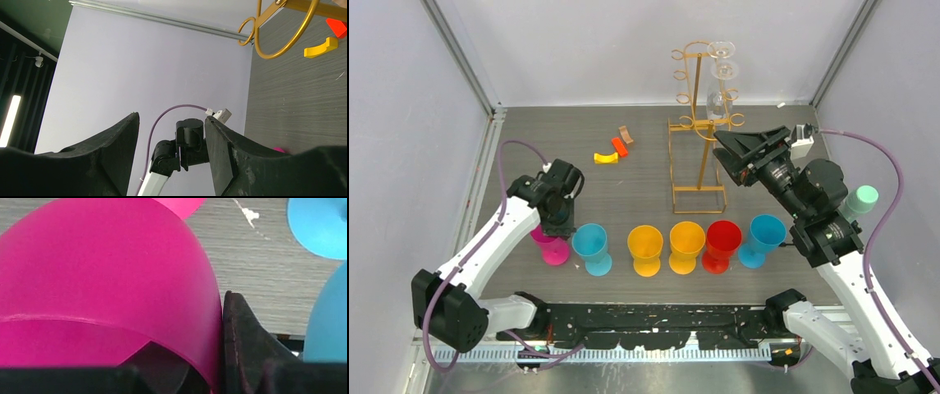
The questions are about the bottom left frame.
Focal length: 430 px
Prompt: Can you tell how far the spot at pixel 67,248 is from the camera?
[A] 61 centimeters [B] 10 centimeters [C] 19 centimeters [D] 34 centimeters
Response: [B]

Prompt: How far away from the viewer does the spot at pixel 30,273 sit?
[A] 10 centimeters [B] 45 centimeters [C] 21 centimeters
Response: [A]

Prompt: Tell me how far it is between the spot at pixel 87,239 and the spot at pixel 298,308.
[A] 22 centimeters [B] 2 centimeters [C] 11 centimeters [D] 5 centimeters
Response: [A]

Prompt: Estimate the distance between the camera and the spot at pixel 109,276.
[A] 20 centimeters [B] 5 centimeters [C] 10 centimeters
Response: [C]

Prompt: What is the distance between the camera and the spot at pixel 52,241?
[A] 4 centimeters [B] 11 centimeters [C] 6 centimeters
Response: [B]

